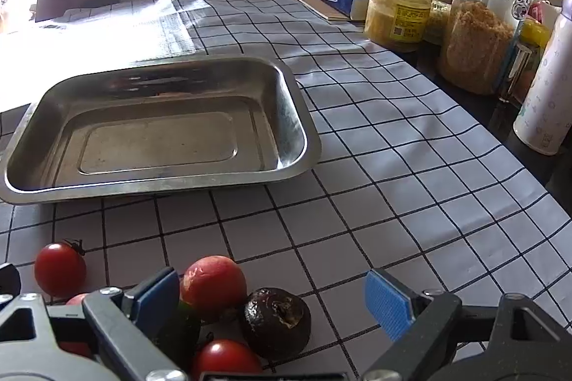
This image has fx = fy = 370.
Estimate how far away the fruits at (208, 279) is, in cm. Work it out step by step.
Real size ≈ 2.9 cm
Edge pixels: (199, 259), (223, 310)
Size in pixels = sqrt((223 - 199)^2 + (310 - 259)^2) = 56 px
Distance from the camera = focal length * real size / size in pixels = 370 * 2.9 / 56 = 19.2 cm
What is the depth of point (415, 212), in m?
0.265
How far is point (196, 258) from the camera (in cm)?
22.8
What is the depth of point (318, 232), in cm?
24.8
